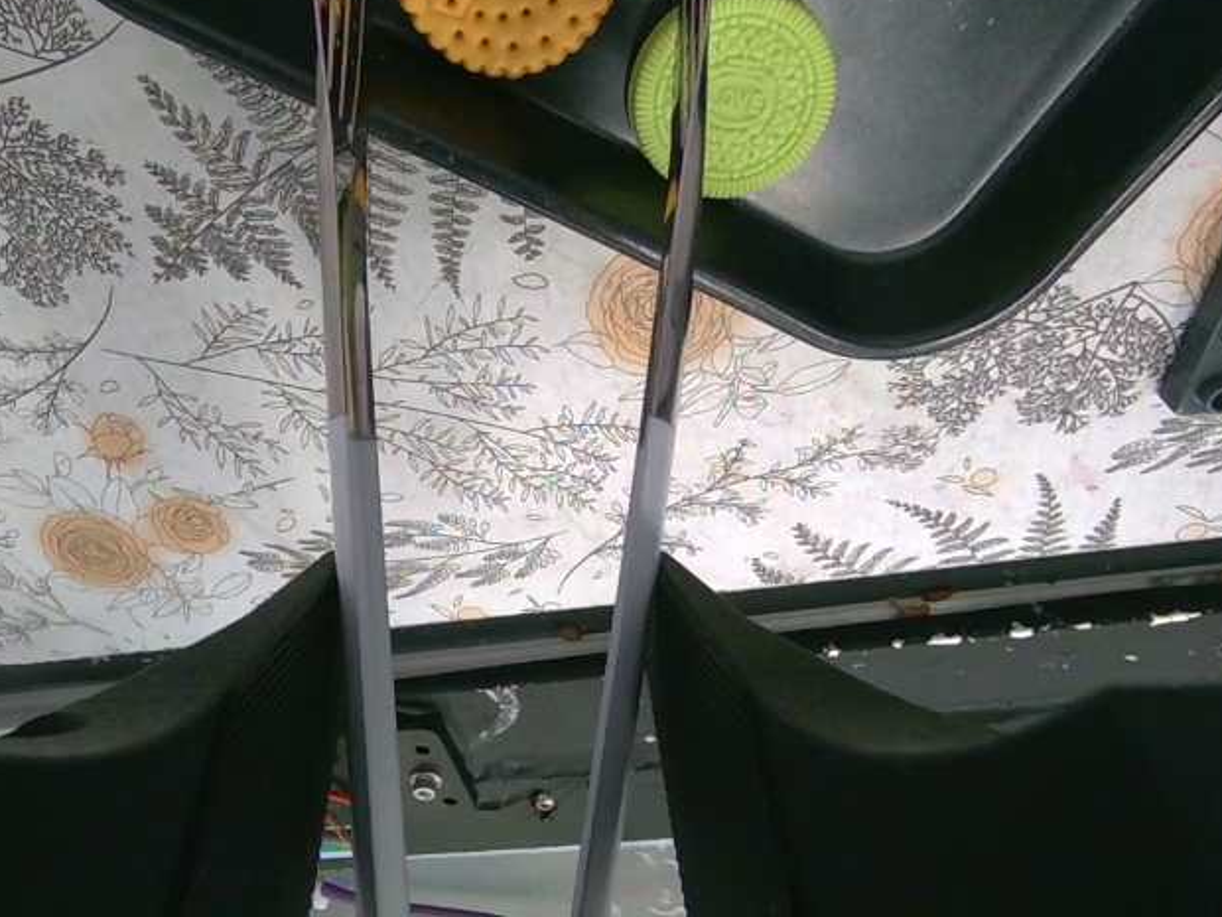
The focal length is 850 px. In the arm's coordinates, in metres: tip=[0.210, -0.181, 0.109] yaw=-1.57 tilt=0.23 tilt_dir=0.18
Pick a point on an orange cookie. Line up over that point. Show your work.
Orange cookie: at (507, 20)
Spot straight below the gripper: (522, 300)
Offset right in the picture ≈ -0.004 m
Offset up in the picture ≈ 0.071 m
Picture right, in the arm's axes = (cos(yaw), sin(yaw)) = (cos(-1.57), sin(-1.57)) = (0.001, -1.000)
Picture up, in the arm's axes = (-sin(yaw), cos(yaw)) = (1.000, 0.001)
Move = offset right × picture right + offset up × picture up = -0.004 × (0.001, -1.000) + 0.071 × (1.000, 0.001) = (0.071, 0.004) m
New position = tip + move = (0.210, -0.181) + (0.071, 0.004) = (0.281, -0.177) m
Distance to move = √(0.071² + 0.004²) = 0.071 m
Lined up to begin with (within 0.02 m)? 0.071 ≥ 0.02, so no
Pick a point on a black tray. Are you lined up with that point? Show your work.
Black tray: at (1035, 79)
Spot straight below the gripper: (522, 300)
Offset right in the picture ≈ 0.113 m
Offset up in the picture ≈ 0.059 m
Picture right, in the arm's axes = (cos(yaw), sin(yaw)) = (cos(-1.57), sin(-1.57)) = (0.001, -1.000)
Picture up, in the arm's axes = (-sin(yaw), cos(yaw)) = (1.000, 0.001)
Move = offset right × picture right + offset up × picture up = 0.113 × (0.001, -1.000) + 0.059 × (1.000, 0.001) = (0.059, -0.113) m
New position = tip + move = (0.210, -0.181) + (0.059, -0.113) = (0.269, -0.294) m
Distance to move = √(0.059² + (-0.113)²) = 0.127 m
Lined up (within 0.02 m)? 0.127 ≥ 0.02, so no
